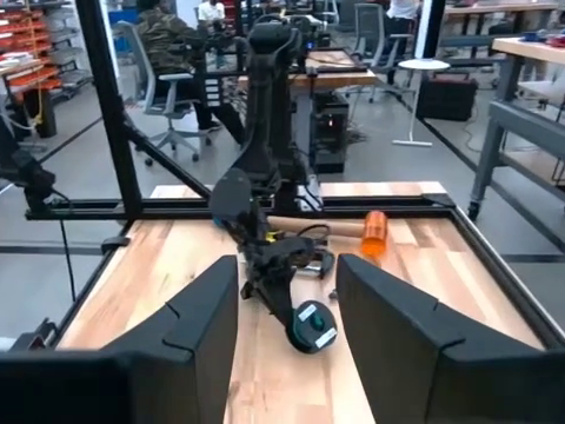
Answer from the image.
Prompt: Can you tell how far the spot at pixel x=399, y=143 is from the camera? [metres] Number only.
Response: 3.527

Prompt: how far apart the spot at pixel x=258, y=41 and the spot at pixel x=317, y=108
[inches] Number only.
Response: 89.7

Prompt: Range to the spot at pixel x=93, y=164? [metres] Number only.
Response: 3.230

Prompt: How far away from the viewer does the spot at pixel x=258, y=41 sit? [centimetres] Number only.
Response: 63.1

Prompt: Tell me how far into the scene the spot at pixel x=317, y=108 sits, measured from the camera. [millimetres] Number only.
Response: 2841

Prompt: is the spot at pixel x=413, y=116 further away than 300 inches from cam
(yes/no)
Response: no

